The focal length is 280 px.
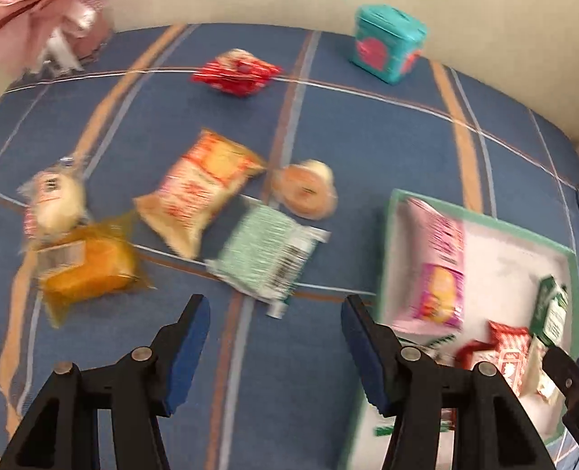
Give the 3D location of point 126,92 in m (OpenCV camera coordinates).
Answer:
(-0.201, -0.177, 0.269)

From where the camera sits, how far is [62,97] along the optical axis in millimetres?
270

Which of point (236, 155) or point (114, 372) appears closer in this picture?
point (114, 372)

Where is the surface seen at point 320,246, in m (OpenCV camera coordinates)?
(0.024, 0.009, 0.216)

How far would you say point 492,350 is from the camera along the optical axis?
6.54 inches

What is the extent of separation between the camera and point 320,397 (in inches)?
6.87

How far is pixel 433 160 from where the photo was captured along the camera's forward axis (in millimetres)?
256

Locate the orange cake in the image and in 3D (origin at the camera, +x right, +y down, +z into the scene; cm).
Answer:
(89,267), at (-13.8, 2.3, 15.6)

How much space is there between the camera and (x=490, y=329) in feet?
0.632

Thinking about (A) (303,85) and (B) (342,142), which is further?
(A) (303,85)

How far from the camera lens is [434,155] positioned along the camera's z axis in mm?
258

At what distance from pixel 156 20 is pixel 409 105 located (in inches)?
18.28

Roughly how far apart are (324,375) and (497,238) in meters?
0.214

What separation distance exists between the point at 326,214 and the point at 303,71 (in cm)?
19.1

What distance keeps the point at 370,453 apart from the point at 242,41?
48.0 centimetres

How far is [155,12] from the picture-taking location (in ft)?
1.122

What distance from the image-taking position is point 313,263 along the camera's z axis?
8.31 inches

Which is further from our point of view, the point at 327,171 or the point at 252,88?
the point at 252,88
